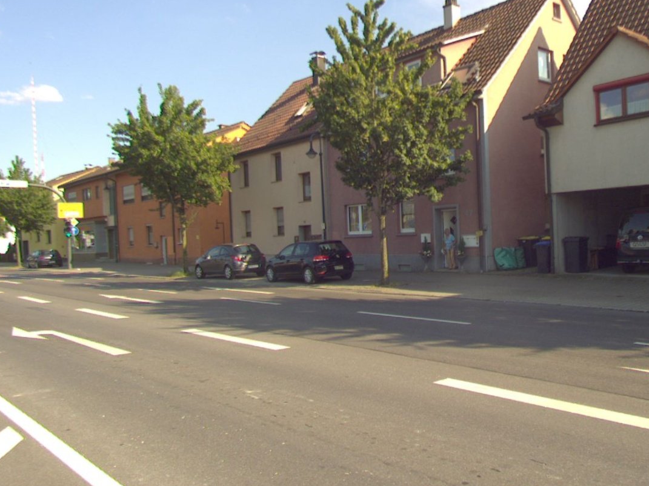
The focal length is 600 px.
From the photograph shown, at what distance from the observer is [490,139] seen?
19830 mm

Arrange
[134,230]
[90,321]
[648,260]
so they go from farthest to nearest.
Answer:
[134,230] > [648,260] > [90,321]

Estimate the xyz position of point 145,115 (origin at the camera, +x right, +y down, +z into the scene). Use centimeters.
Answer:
(-812, -576, 2940)

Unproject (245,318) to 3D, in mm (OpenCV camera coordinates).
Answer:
(-1540, 1478, 12550)

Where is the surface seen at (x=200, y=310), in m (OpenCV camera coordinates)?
(-2.83, 1.52, 14.67)

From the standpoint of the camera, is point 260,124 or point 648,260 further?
point 260,124

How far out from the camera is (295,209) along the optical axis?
29126 mm

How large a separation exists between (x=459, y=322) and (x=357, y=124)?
10179mm

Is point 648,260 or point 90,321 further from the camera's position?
point 648,260

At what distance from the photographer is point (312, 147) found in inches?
1091

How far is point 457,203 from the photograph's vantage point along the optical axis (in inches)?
814

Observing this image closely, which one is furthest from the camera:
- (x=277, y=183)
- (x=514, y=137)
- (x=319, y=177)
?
(x=277, y=183)

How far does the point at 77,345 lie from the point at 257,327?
9.19ft

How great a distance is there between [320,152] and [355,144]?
8728mm

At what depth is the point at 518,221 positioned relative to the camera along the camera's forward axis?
67.8 ft

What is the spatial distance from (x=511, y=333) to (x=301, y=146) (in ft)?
67.8

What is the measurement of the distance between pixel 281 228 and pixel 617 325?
23.0m

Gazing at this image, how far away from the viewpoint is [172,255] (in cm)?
4171

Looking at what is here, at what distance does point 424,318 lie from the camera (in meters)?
11.5

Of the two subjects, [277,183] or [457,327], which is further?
[277,183]

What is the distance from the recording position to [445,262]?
2173 centimetres

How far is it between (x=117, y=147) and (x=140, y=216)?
17807 mm

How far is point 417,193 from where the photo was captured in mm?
18333
